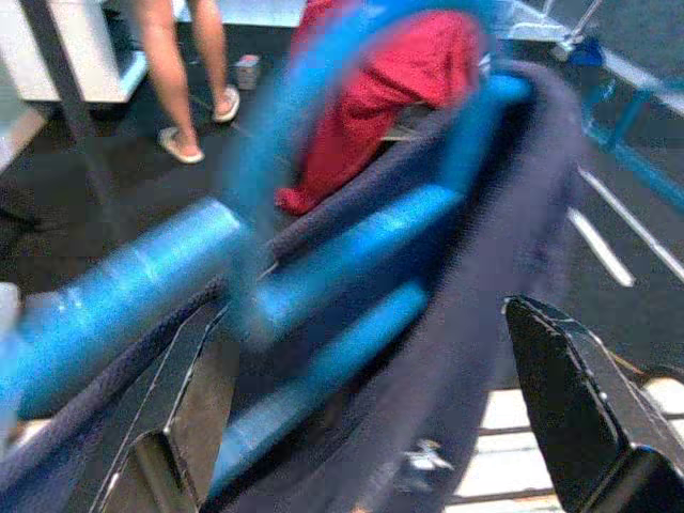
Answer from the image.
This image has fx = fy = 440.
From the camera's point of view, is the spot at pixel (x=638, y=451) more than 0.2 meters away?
No.
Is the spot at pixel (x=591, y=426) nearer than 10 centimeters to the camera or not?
Yes.
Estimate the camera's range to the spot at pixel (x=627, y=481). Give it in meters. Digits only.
0.067
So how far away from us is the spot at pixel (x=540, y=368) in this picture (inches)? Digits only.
3.6
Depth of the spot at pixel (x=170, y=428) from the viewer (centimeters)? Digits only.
6.7
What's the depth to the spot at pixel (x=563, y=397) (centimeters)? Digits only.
8.2
